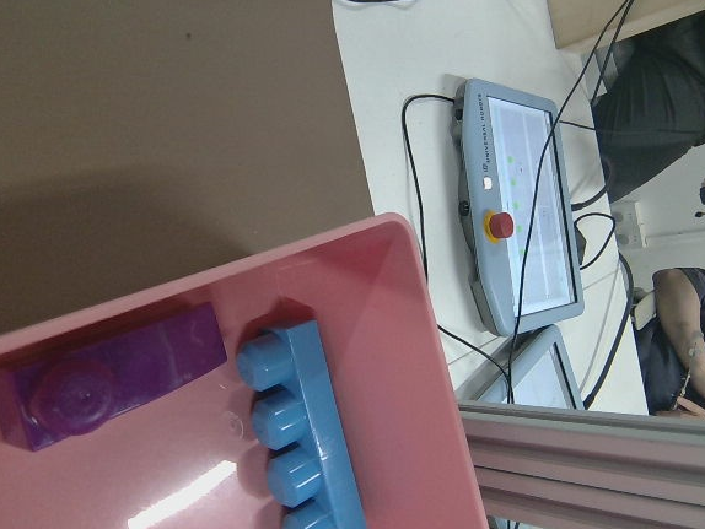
Which is farther from the spot the photo was taken from, the spot at <50, 151> or the spot at <463, 84>? Reply in plain English.
the spot at <463, 84>
Which is farther away in this picture, the spot at <168, 452> or the spot at <118, 370>? Reply in plain English.
The spot at <168, 452>, by depth.
Pick the nearer of the spot at <238, 200> and the spot at <435, 86>. Reply in plain English.
The closer one is the spot at <238, 200>.
Camera distance of the spot at <407, 230>? Use mm. Reply in plain English.
263 millimeters from the camera.
How far is the spot at <463, 84> to the spot at <118, 370>? Use mm. Reply in plain English.
Roughly 543 millimeters.
If I drew a straight line from the spot at <168, 452> to the spot at <407, 230>, how long would it be? Use mm. Reply in plain English.
The distance is about 156 millimeters.
